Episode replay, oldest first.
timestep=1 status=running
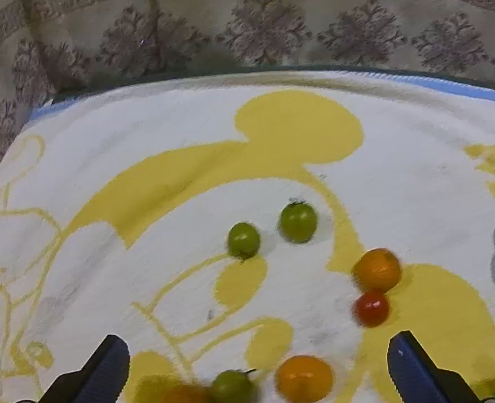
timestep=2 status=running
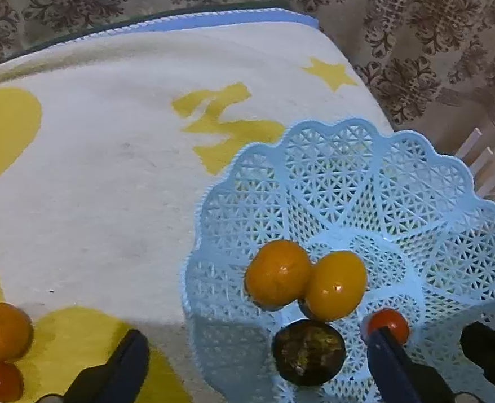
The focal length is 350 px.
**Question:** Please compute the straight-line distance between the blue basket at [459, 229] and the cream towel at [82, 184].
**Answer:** Roughly 282 mm.

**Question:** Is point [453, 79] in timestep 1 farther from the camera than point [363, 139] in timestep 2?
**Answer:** Yes.

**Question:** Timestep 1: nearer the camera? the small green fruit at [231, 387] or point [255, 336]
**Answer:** The small green fruit at [231, 387].

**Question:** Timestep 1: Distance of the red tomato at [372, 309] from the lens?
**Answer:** Roughly 253 mm.

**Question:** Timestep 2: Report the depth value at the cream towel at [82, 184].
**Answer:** Roughly 245 mm.

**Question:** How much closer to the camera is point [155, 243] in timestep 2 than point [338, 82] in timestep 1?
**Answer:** 221 mm.

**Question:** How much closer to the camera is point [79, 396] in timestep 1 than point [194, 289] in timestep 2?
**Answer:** 84 mm.

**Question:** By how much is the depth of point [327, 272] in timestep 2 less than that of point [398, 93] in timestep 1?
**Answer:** 239 mm.

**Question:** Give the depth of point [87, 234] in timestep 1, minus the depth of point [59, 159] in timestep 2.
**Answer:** 69 mm.

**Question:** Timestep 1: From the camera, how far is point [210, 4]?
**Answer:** Roughly 427 mm.

